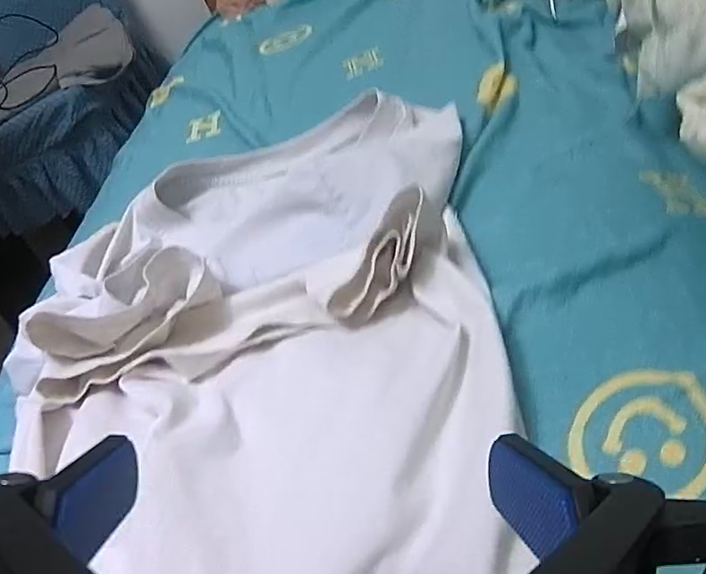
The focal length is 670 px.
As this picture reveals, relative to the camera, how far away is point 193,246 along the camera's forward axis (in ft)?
1.616

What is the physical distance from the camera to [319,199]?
45.1 cm

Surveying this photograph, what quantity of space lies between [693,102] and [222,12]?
3.036ft

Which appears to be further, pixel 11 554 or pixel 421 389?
pixel 421 389

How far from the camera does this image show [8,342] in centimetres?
137.9

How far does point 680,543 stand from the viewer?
82mm

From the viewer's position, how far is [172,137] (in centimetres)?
73.7

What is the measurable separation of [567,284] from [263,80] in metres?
0.515

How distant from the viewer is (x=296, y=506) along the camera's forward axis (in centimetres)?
28.9

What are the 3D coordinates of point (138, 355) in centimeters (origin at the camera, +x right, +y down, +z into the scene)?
(-12.3, 3.9, 36.4)

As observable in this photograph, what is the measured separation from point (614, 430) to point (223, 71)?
70.0 cm

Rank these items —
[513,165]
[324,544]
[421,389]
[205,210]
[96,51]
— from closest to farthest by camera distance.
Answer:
[324,544] → [421,389] → [513,165] → [205,210] → [96,51]

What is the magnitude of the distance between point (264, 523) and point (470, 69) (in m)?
0.444

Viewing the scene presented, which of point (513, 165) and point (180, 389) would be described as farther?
point (513, 165)

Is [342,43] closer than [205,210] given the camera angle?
No

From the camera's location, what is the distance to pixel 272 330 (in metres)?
0.362

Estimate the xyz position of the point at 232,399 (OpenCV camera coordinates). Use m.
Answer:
(-0.062, 0.059, 0.339)

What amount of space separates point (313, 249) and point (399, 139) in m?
0.121

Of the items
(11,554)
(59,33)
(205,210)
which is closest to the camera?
(11,554)

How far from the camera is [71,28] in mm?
1276

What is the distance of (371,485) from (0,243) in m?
0.935

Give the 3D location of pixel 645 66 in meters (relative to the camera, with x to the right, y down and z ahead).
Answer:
(0.204, -0.152, 0.410)

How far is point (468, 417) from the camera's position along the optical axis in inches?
11.22
